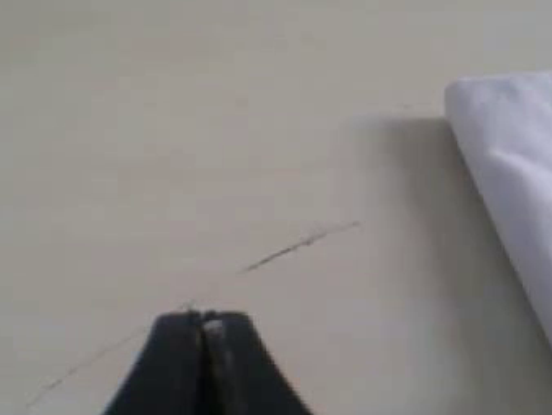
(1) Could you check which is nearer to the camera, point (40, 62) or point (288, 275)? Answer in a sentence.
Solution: Point (288, 275) is closest.
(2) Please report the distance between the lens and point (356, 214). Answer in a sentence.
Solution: It's 40.5 centimetres away.
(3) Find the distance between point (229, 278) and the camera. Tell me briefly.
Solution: Estimated at 37.3 centimetres.
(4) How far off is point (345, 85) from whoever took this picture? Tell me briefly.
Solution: Roughly 50.2 centimetres from the viewpoint.
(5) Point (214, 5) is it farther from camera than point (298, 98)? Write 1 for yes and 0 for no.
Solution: 1
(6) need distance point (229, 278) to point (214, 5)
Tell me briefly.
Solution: Somewhere around 29.5 centimetres.
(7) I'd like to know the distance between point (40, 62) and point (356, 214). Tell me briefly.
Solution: About 26.5 centimetres.
